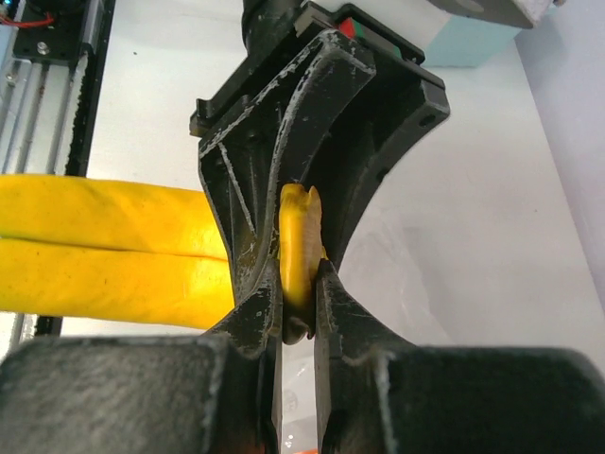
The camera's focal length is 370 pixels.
1. How far does the camera sit from pixel <291, 231>? Answer in millimeters.
116 mm
2. How far is pixel <527, 138> from me, looking through this camera? Answer in millimeters.
624 mm
3. what depth is pixel <421, 320> at
Answer in millimeters.
461 mm
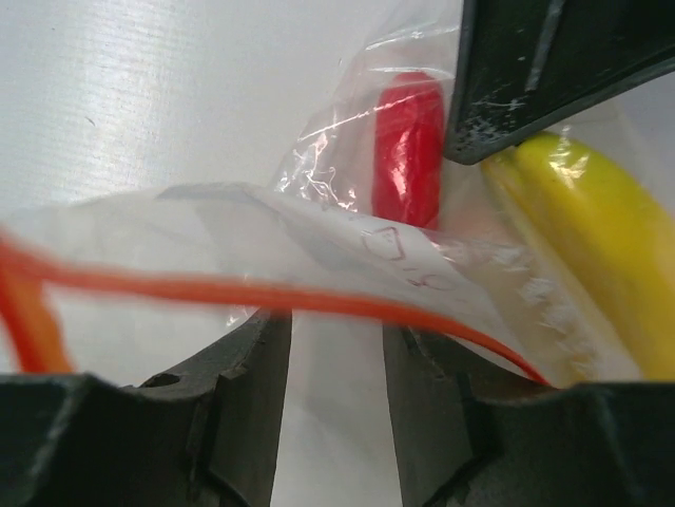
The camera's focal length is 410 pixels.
4. How far does the camera sit from pixel <533, 236>? Answer in millimeters.
155 mm
5. How far is pixel <417, 50> from me, looking through this camera? Answer in millimeters.
173 mm
6. what depth is pixel <619, 117> at
Answer in millimeters.
193 mm
